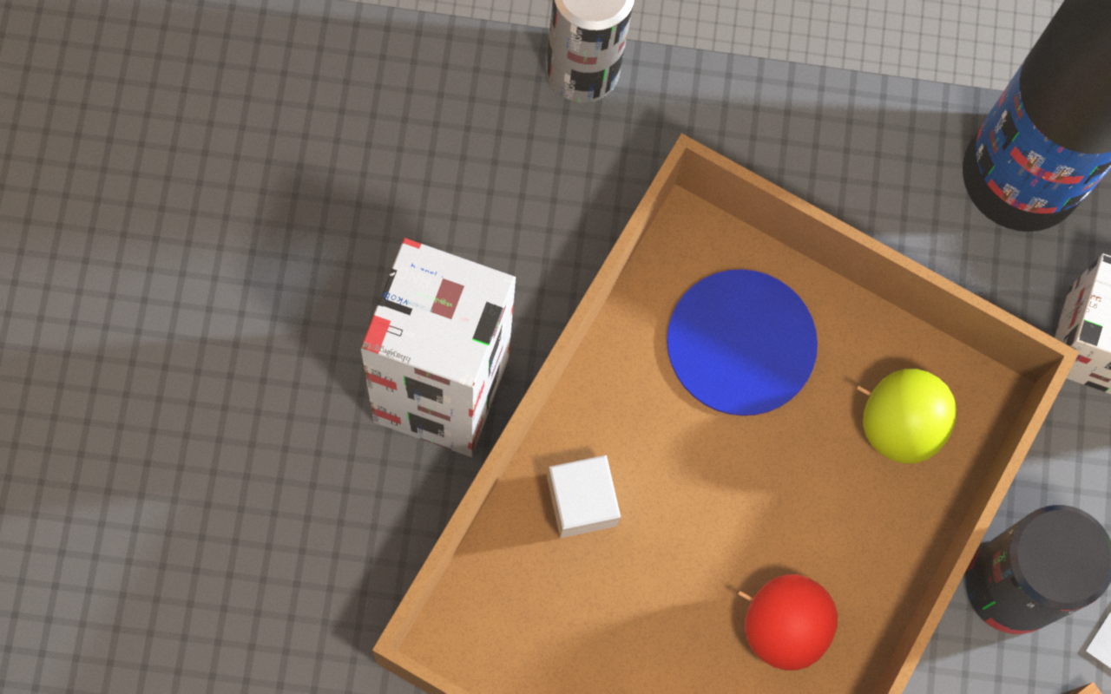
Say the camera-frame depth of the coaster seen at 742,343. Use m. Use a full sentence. The range from the camera to the coaster seen at 742,343 is 1.42 metres.
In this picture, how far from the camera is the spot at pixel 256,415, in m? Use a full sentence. The camera sees the spot at pixel 256,415 at a depth of 1.39 metres.
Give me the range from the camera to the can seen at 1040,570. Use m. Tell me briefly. The can seen at 1040,570 sits 1.27 metres from the camera.
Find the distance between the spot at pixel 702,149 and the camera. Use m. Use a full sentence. The estimated depth of the spot at pixel 702,149 from the camera is 1.38 metres.
